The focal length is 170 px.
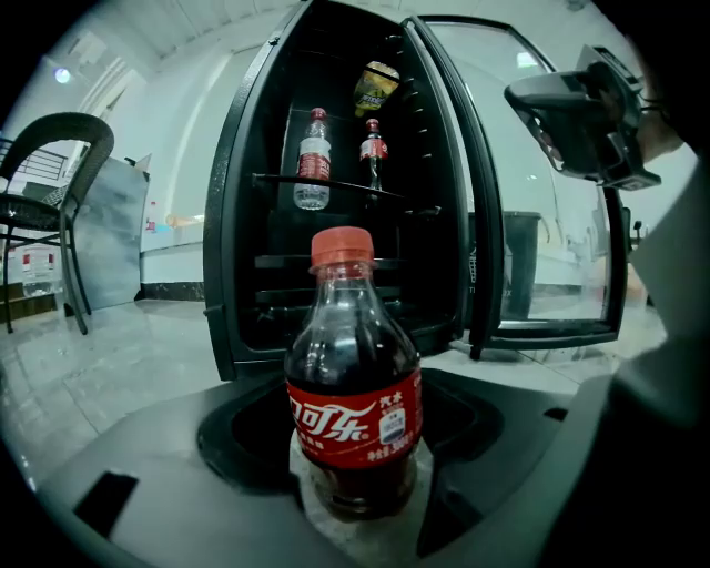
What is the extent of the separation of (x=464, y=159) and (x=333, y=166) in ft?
0.888

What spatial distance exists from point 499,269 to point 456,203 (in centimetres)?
13.6

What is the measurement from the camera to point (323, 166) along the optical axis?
26.4 cm

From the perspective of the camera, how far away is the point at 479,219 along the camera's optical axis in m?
0.214

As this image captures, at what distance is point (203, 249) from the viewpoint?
129 mm

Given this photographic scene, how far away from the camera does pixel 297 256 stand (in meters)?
0.204

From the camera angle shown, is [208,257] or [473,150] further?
[473,150]

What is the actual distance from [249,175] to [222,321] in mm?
168

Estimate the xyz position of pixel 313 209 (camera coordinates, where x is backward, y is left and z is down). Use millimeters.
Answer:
(-290, 76, -141)

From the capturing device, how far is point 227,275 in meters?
0.140

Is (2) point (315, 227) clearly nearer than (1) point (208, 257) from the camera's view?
No

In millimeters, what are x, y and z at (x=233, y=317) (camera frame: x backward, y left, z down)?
(-144, 121, 33)

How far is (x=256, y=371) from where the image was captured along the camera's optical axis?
0.510 ft

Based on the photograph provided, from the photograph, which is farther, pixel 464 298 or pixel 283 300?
pixel 464 298

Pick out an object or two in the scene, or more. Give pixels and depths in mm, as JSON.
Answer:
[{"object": "open fridge", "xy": [239, 223], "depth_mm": 148}]

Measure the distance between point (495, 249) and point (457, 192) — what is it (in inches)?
4.93

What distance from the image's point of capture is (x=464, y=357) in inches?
9.72

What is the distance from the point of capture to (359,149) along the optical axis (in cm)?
33.5
